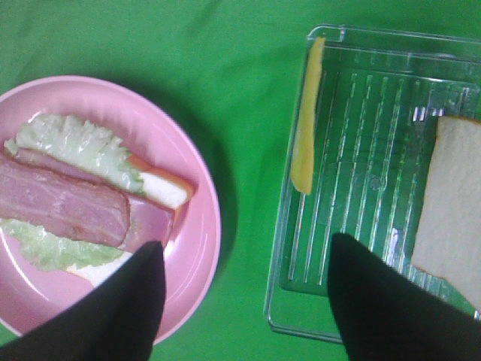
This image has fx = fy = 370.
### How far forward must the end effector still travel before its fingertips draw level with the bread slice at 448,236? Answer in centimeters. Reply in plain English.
The bread slice at 448,236 lies ahead of the gripper tips, along the gripper axis, by 10 cm.

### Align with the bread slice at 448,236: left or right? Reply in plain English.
Compared with the jaws, the bread slice at 448,236 is off to the right.

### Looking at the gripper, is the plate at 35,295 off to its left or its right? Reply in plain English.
Relative to the end effector, the plate at 35,295 falls on the left.

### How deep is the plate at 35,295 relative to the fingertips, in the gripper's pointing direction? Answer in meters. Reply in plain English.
For the fingertips to be even with the plate at 35,295, the arm must advance 0.15 m.

